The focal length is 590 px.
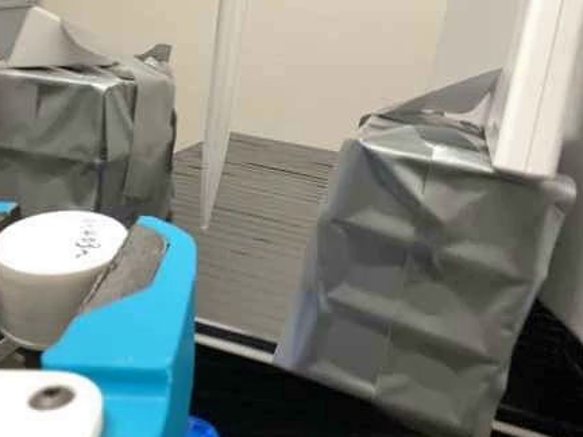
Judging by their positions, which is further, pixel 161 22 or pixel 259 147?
pixel 161 22

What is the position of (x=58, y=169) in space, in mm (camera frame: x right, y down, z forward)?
(-122, -26, 298)

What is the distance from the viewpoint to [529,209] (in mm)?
226

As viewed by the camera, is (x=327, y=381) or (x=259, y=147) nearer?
(x=327, y=381)

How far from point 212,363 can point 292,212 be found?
0.22 metres

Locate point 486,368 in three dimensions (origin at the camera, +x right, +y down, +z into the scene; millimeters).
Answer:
(77, 60, 250)

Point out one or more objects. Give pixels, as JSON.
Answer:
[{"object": "white cap", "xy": [60, 262]}]

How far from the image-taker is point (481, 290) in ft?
0.79

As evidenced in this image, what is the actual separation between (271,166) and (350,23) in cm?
24.3

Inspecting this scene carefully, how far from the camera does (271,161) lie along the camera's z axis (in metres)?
0.70

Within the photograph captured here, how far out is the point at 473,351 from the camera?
0.25m

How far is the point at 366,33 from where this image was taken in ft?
2.53

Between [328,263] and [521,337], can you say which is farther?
[521,337]

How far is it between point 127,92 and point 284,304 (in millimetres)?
150

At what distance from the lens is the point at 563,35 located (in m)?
0.21

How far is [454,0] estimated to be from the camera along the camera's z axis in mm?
482

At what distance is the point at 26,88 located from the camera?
292mm

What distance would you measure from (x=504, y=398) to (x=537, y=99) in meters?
0.15
